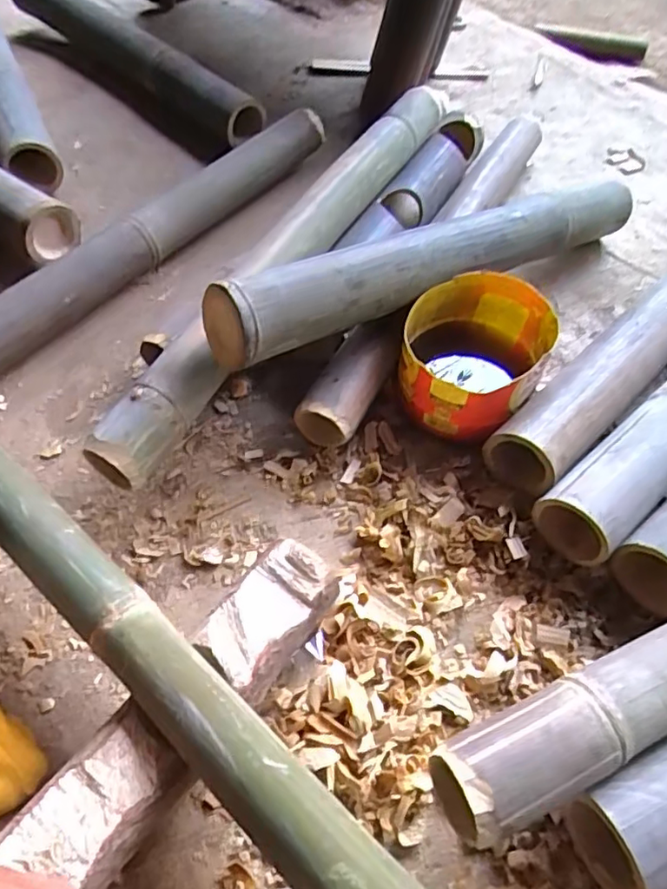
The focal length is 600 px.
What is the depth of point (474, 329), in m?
0.568
